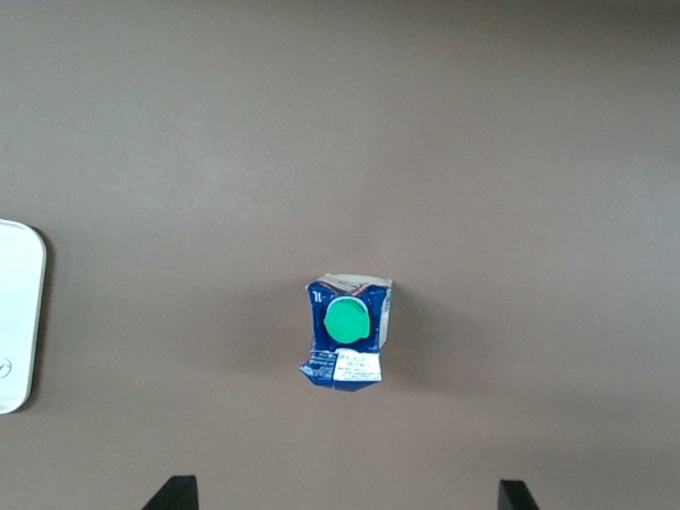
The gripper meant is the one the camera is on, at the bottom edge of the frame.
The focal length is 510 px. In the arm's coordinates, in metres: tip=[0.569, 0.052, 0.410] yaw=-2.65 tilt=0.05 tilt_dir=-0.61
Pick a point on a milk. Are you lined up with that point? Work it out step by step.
Milk: pixel (347, 334)
Where the gripper would land: (376, 366)
Error right in the picture ~ -0.021 m
Error up in the picture ~ 0.025 m
Picture right, in the arm's axes = (cos(yaw), sin(yaw)) = (cos(-2.65), sin(-2.65)) = (-0.882, -0.472)
Picture up, in the arm's axes = (-sin(yaw), cos(yaw)) = (0.472, -0.882)
Move = error right * picture right + error up * picture up = -0.021 * (-0.882, -0.472) + 0.025 * (0.472, -0.882) = (0.030, -0.012) m
New position = tip + move = (0.569, 0.052) + (0.030, -0.012) = (0.599, 0.040) m
Distance to move = sqrt(0.030**2 + (-0.012)**2) = 0.032 m
Lined up (within 0.02 m)? 0.032 >= 0.02, so no
